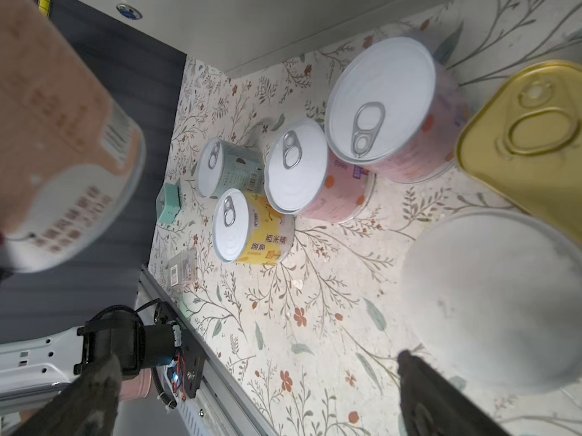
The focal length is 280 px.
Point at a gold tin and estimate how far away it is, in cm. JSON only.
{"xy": [581, 173], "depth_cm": 11.3}
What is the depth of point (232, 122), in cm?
46.1
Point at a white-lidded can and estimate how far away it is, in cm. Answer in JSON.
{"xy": [506, 301], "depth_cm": 10.5}
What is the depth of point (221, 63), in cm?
42.7
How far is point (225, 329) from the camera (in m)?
0.39
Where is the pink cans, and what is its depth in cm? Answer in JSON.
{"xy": [345, 195], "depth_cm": 22.5}
